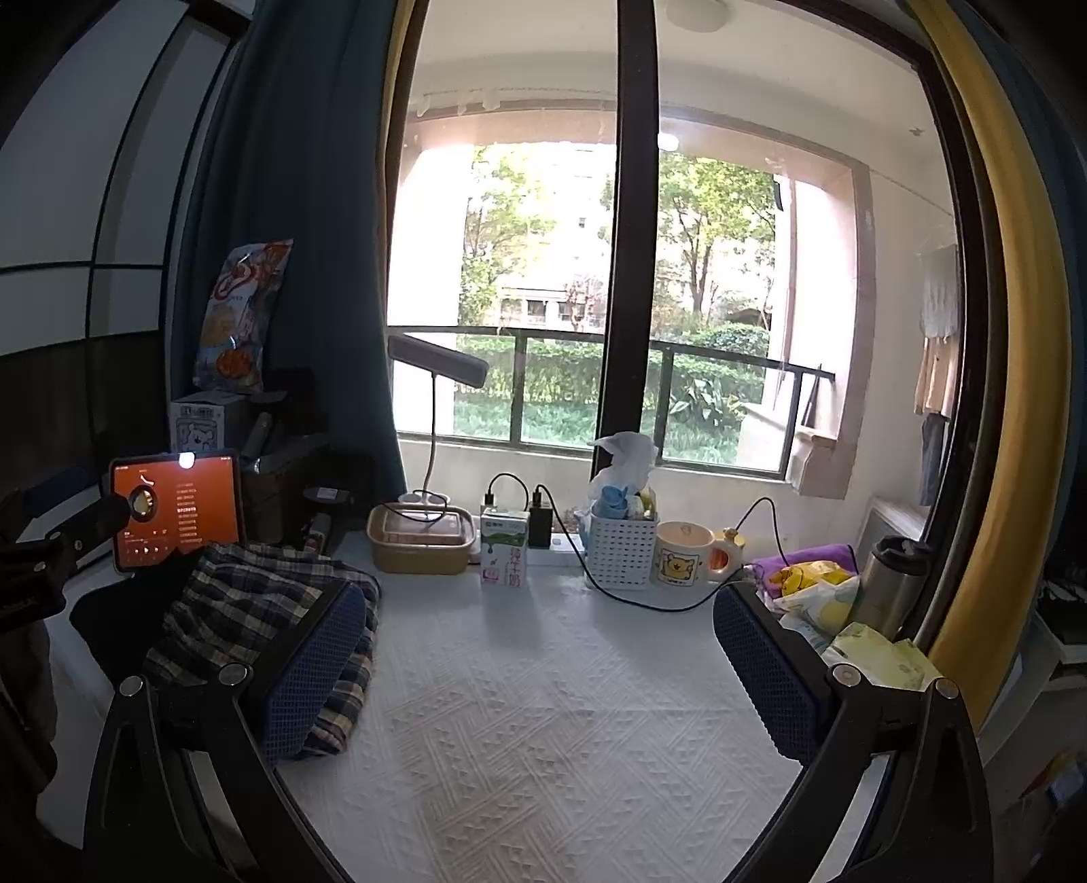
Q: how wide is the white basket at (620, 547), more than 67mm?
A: yep
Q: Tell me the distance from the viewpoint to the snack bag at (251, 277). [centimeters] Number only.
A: 59.3
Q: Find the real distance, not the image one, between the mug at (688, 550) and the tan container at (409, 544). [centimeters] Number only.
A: 40.5
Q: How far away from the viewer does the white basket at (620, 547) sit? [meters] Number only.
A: 0.582
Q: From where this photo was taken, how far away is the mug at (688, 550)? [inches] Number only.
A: 22.5
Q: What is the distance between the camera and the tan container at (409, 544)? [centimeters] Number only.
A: 58.3
